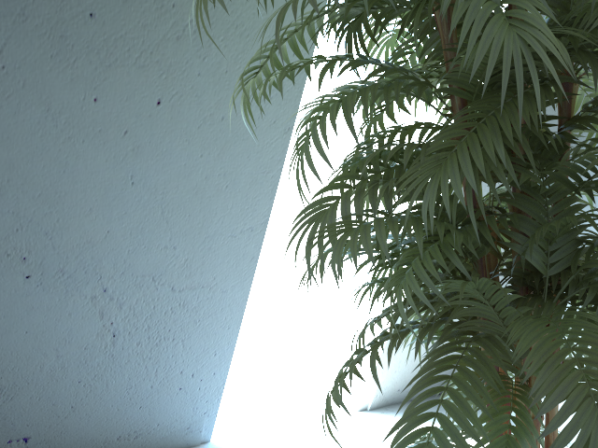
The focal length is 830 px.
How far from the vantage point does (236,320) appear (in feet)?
9.18

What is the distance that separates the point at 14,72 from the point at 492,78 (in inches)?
44.7

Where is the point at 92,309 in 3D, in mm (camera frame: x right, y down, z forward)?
(-621, 258, 2495)

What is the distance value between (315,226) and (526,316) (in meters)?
0.34

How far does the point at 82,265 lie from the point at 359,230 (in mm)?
1369

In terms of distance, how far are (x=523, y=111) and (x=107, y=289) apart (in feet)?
5.14

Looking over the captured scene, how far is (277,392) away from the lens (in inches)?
144

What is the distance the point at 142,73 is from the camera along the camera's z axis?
204 centimetres

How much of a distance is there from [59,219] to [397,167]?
47.9 inches

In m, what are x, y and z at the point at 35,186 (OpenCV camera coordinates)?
(-0.68, -0.10, 2.13)

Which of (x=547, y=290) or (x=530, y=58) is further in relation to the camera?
(x=547, y=290)

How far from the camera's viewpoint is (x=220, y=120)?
2233mm

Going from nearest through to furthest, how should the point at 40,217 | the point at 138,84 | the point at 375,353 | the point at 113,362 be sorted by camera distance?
the point at 375,353 → the point at 138,84 → the point at 40,217 → the point at 113,362

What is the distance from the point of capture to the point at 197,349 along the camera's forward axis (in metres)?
2.81

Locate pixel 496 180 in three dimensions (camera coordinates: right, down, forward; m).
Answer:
(0.33, -0.07, 1.38)

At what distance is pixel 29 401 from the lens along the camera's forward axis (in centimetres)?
265

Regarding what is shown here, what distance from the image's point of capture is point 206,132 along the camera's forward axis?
2.24m

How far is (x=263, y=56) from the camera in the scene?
61.0 inches

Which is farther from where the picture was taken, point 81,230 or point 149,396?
point 149,396

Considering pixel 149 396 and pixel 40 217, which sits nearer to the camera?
pixel 40 217

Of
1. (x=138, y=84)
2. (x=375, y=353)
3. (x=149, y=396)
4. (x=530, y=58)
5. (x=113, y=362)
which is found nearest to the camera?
(x=530, y=58)

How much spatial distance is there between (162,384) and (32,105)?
48.1 inches

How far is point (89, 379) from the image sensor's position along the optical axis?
8.83 ft
